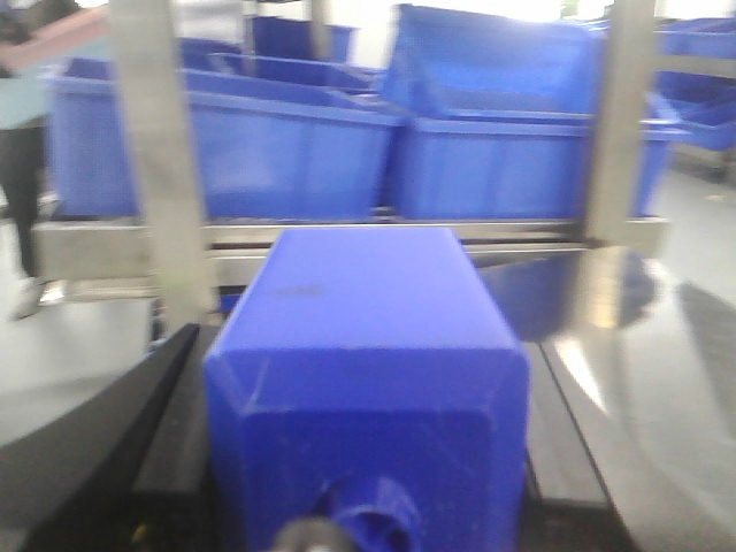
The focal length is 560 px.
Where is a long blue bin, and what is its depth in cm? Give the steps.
Pixel: (366, 370)
Endpoints: (207, 389), (527, 389)
Apparent size = 527 - 207 = 320 px
Physical size ~ 4.2 cm
Distance = focal length * physical size / apparent size = 560 * 4.2 / 320 = 7.3 cm
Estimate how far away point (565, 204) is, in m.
0.930
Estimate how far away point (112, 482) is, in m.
0.071
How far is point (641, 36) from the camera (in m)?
0.775
